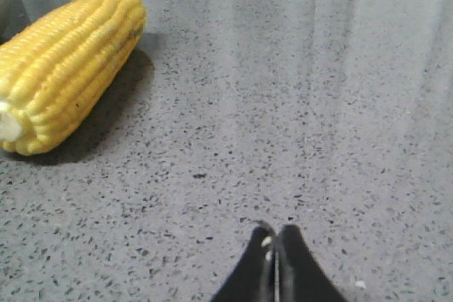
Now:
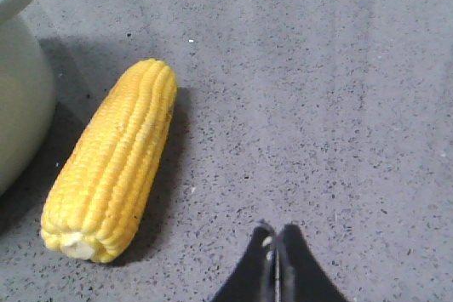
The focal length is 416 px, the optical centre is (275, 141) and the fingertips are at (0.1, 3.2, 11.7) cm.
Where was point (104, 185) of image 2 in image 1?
[46, 58]
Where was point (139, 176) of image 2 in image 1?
[88, 68]
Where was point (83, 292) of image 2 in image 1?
[0, 185]
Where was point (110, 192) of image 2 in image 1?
[51, 67]
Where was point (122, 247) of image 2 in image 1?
[55, 135]
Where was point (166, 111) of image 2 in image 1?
[129, 30]
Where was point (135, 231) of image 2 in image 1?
[75, 125]
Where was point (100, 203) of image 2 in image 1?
[37, 72]
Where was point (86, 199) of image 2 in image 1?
[21, 65]
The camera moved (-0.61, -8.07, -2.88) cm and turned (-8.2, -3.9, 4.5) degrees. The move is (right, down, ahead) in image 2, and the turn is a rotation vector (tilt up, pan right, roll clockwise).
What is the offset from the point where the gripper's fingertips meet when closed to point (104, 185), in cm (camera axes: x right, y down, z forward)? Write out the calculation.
Same point in image 1: (46, 58)
Lens distortion: small
Corrected for the turn = (46, 58) rotated by (8.2, 3.9, -4.5) degrees = (66, 16)
Shift in y = 16 - 185 = -169 px
Pixels from centre = 16 - 141 = -125 px
Depth = (focal length · move down - pixels from centre · move ahead) / shift = (416 · (-8.07) - (-125) · (-2.88)) / (-169) = (-3357.12 - 360) / (-169) = -3717.12 / (-169) = 22.0 cm
Right of the camera = (x - centre x) · depth / focal length = (104 - 275) · 22.0 / 416 = -9.0 cm
Down from the camera = (y - centre y) · depth / focal length = (185 - 141) · 22.0 / 416 = 2.3 cm
From the fingertips = (right, down, depth) - fingertips = (-9.0, 2.3, 22.0) - (0.1, 3.2, 11.7) = (-9.1, -0.9, 10.3) cm
Between the fingers? no
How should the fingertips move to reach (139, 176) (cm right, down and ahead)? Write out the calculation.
Same point in image 1: (88, 68)
Lens distortion: small
Corrected for the turn = (88, 68) rotated by (8.2, 3.9, -4.5) degrees = (108, 22)
Shift in y = 22 - 176 = -154 px
Pixels from centre = 22 - 141 = -119 px
Depth = (focal length · move down - pixels from centre · move ahead) / shift = (416 · (-8.07) - (-119) · (-2.88)) / (-154) = (-3357.12 - 342.72) / (-154) = -3699.84 / (-154) = 24.0 cm
Right of the camera = (x - centre x) · depth / focal length = (139 - 275) · 24.0 / 416 = -7.8 cm
Down from the camera = (y - centre y) · depth / focal length = (176 - 141) · 24.0 / 416 = 2.0 cm
From the fingertips = (right, down, depth) - fingertips = (-7.8, 2.0, 24.0) - (0.1, 3.2, 11.7) = (-7.9, -1.2, 12.3) cm
Between the fingers? no
